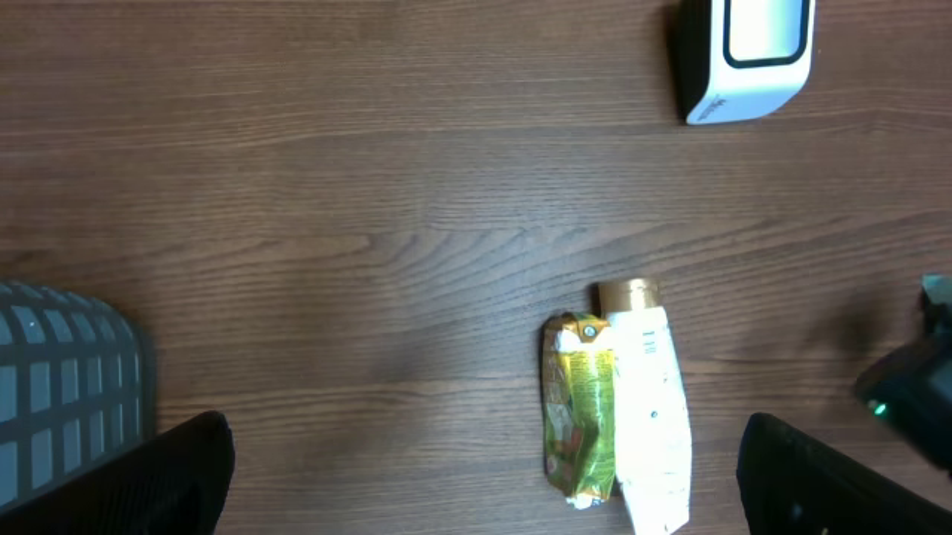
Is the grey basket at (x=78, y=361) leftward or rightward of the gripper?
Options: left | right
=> left
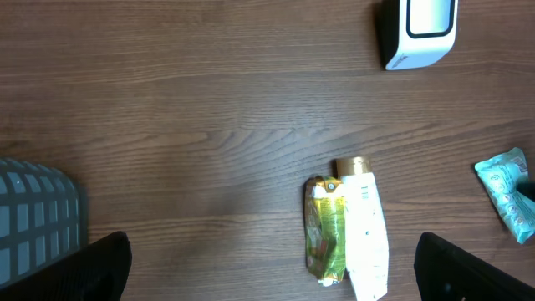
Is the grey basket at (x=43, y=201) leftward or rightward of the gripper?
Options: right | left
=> left
